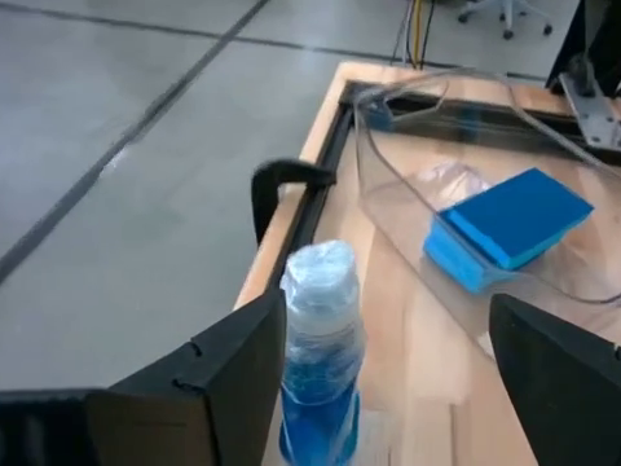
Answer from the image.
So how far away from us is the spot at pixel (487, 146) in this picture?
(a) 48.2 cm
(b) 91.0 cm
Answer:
a
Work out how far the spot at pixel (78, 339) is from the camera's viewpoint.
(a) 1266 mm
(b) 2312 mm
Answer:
a
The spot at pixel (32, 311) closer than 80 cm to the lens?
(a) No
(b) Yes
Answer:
a
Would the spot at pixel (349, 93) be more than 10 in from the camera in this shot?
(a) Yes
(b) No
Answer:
a
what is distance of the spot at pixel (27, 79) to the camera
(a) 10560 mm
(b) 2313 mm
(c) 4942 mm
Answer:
b
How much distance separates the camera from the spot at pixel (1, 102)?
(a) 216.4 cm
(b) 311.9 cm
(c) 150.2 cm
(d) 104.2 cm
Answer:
a
